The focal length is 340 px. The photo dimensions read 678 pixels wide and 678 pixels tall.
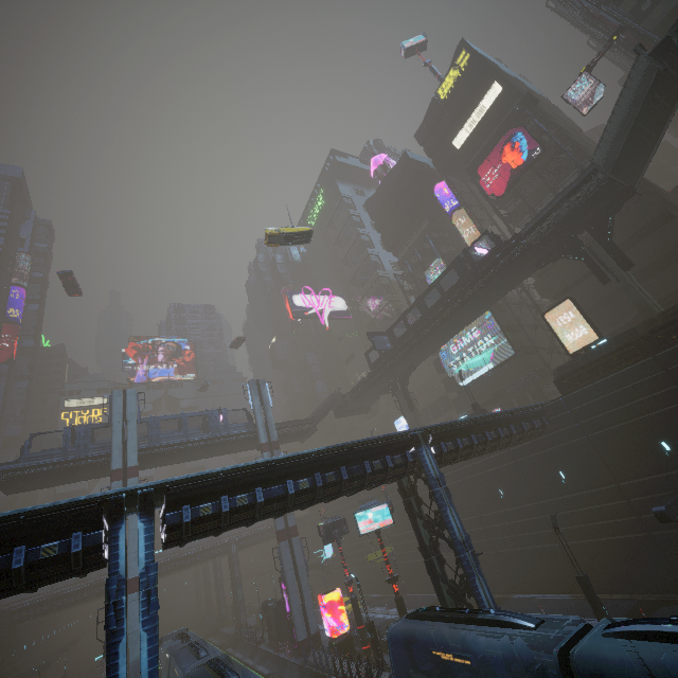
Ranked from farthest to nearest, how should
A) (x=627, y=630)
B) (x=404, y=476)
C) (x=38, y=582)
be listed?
(x=404, y=476) → (x=38, y=582) → (x=627, y=630)

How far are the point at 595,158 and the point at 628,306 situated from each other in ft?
45.1

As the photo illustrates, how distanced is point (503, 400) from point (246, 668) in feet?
130

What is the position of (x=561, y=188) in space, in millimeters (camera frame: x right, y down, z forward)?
(23167, -15683, 35219)

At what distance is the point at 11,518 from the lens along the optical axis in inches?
412

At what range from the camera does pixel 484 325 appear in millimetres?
41281

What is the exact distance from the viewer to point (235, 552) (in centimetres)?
5412

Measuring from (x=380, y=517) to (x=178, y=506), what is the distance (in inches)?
607

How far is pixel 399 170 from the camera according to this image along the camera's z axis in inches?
2135

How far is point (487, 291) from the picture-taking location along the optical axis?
31781mm

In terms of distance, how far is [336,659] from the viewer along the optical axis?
2397 cm

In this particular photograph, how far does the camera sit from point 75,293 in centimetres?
4859

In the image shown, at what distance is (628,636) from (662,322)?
19.2 meters

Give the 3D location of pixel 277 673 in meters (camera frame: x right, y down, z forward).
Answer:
(-5.66, 30.50, 30.94)

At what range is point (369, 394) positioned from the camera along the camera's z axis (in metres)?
48.4

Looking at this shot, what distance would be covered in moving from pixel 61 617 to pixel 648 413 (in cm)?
10532

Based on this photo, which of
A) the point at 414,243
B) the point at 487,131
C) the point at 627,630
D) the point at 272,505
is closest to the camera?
the point at 627,630

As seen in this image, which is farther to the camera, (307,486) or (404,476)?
(404,476)

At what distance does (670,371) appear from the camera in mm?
19422

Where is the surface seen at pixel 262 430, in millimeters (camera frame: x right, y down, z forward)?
(-8900, 10618, 39281)

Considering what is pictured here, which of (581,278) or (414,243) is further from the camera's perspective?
(414,243)

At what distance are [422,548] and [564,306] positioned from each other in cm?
2805

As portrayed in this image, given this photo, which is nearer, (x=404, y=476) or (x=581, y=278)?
(x=404, y=476)
